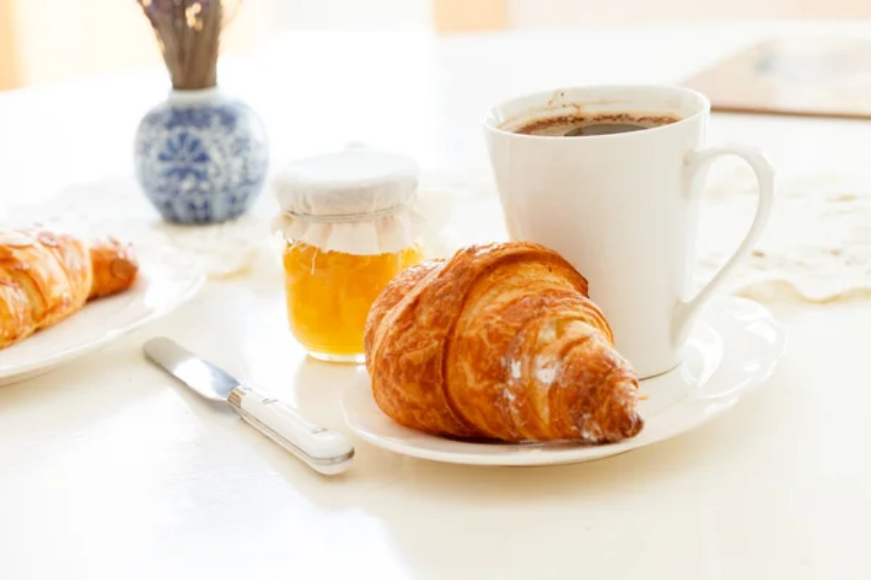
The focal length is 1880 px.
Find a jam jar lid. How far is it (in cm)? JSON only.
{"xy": [349, 200], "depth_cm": 85.3}
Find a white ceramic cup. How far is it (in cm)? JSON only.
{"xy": [622, 205], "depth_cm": 77.5}
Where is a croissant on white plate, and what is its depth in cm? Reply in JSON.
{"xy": [498, 350], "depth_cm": 72.3}
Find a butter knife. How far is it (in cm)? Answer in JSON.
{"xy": [254, 408], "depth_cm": 79.1}
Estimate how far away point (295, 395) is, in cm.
84.0
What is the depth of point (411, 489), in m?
0.73
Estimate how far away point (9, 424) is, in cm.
82.4
